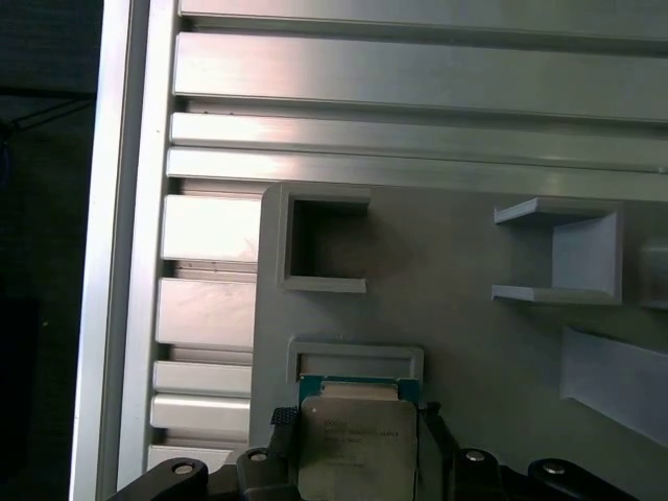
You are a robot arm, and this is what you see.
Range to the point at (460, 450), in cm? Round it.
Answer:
12 cm
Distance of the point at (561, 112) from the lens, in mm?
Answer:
199 mm
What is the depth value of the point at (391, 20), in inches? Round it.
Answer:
8 in
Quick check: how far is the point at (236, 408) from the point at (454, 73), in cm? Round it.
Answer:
19 cm
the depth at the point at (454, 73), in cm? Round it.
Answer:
20 cm
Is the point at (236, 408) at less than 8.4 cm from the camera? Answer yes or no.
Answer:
no
